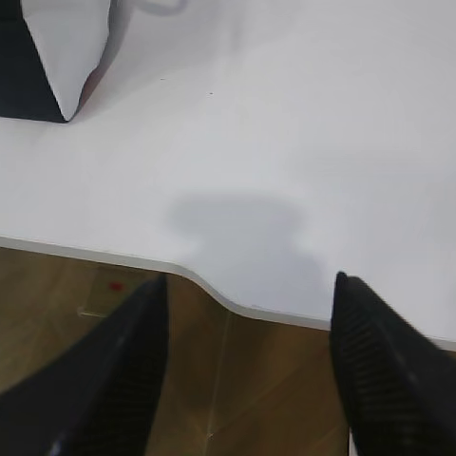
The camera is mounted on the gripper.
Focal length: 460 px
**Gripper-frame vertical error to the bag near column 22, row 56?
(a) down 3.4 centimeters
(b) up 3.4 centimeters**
b

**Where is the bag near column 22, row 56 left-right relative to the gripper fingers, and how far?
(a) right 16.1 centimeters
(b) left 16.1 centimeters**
b

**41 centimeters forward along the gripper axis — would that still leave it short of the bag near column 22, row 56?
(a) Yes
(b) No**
b

